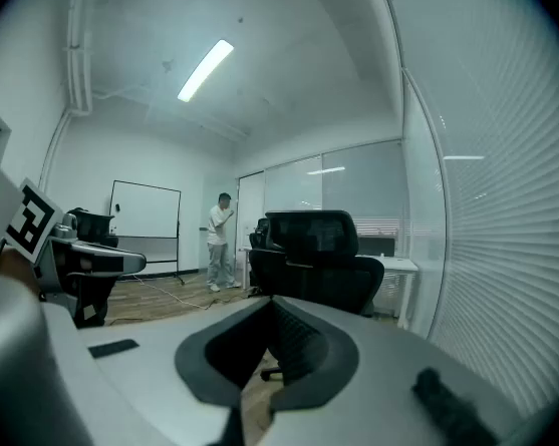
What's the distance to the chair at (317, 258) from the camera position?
0.46 metres
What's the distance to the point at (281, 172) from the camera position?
3.00 metres
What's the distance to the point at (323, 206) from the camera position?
2.43 metres
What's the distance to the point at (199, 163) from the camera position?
3.09 metres
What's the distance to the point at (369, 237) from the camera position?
1.95 metres
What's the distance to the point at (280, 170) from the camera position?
3.02 metres
